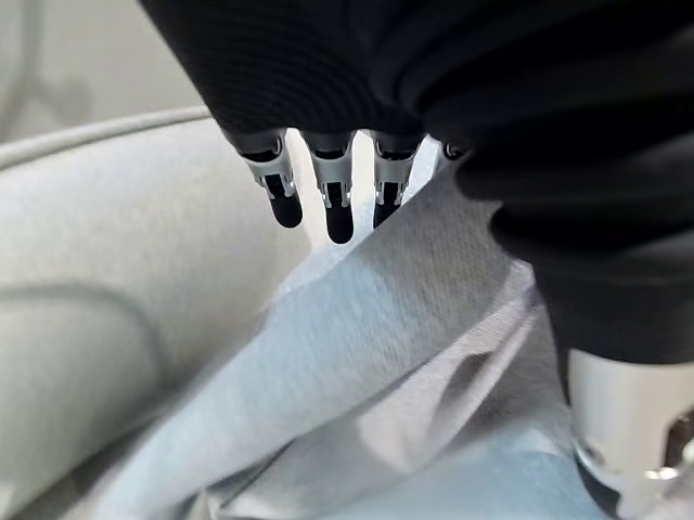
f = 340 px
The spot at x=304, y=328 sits 14 centimeters from the camera.
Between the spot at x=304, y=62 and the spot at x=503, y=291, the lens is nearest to the spot at x=304, y=62.
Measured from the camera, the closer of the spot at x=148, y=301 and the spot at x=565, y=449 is the spot at x=565, y=449.
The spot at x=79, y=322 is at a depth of 19 centimeters.
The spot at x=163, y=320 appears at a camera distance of 22 centimeters.
